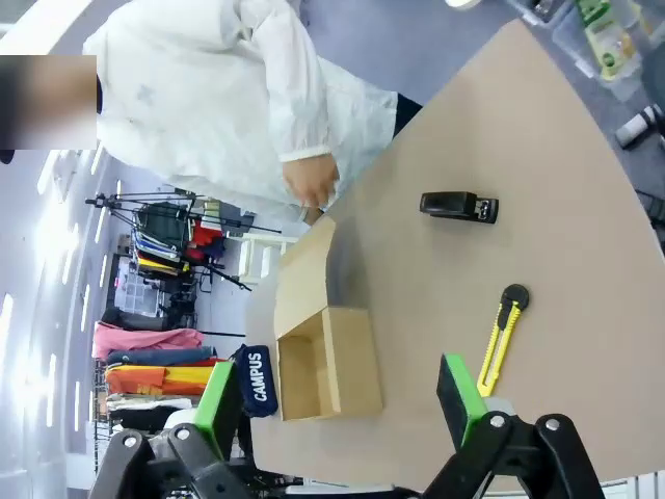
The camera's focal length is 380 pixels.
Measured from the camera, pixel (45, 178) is 120.7 inches away.
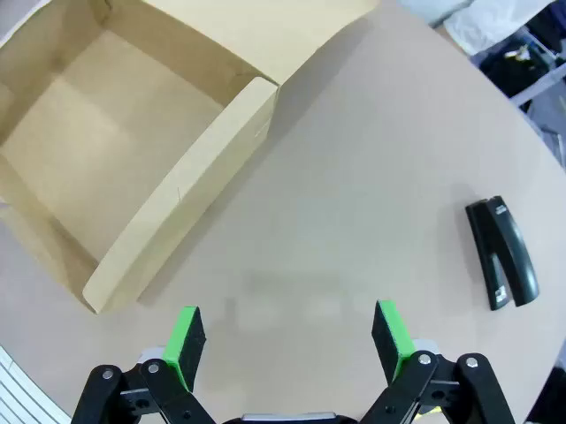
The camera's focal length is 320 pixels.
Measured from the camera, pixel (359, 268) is 10.6 inches away.
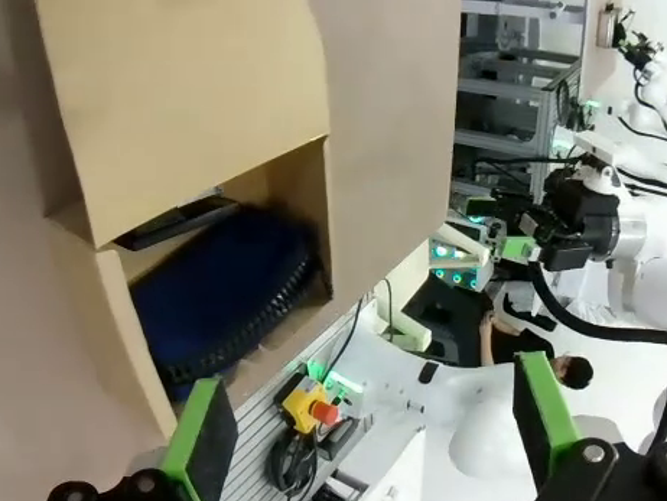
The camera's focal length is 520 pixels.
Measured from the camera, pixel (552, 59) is 110.6 inches away.
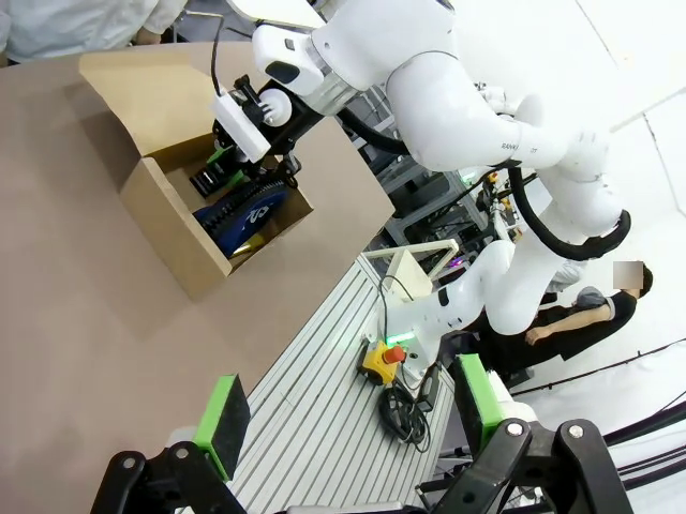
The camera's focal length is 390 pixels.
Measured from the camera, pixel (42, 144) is 14.8 inches away.
